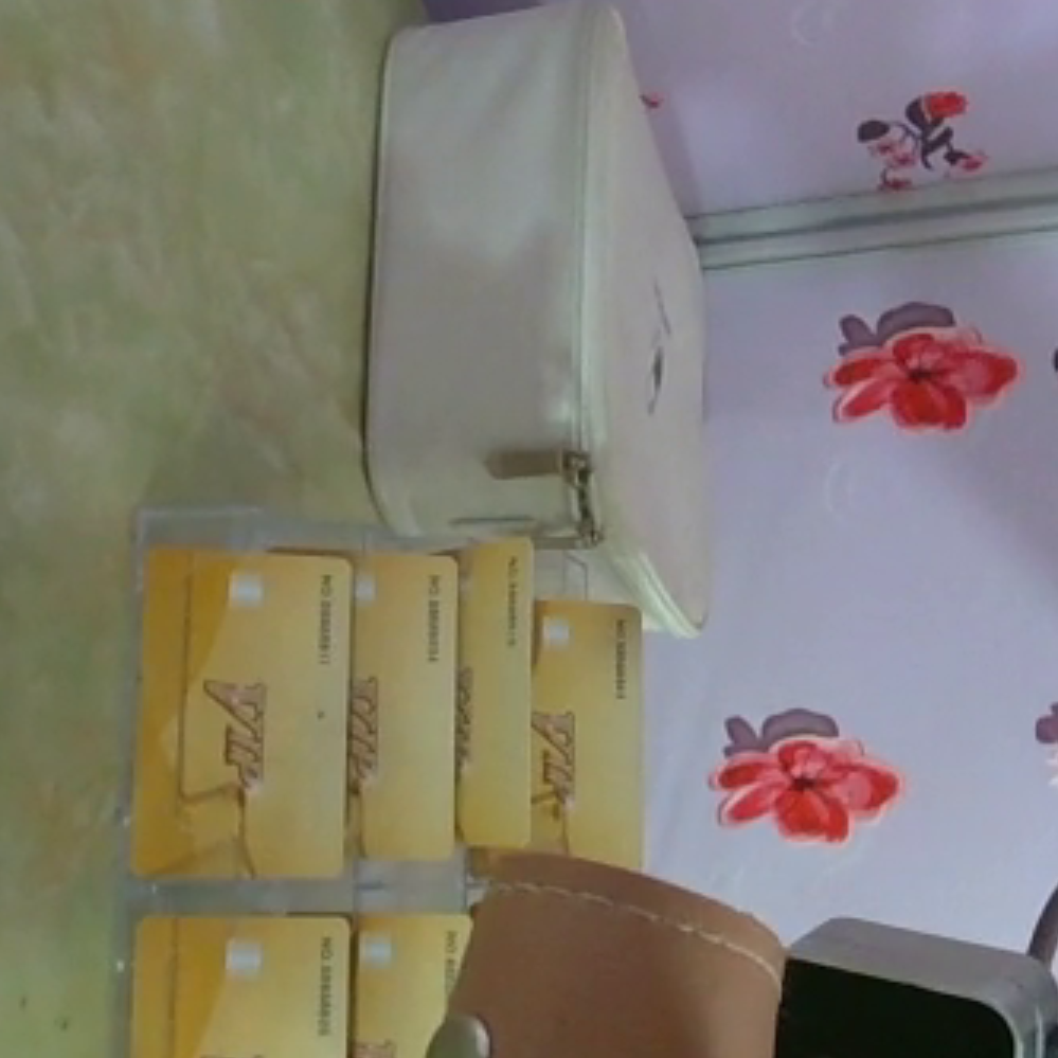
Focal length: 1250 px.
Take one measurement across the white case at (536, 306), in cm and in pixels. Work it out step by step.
Physical size ≈ 21.4 cm
Endpoints: (536, 11), (536, 538)
Size in pixels = 538 − 11 = 527 px
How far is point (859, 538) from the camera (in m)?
0.822
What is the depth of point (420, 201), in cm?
48.7
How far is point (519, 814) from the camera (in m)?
0.345
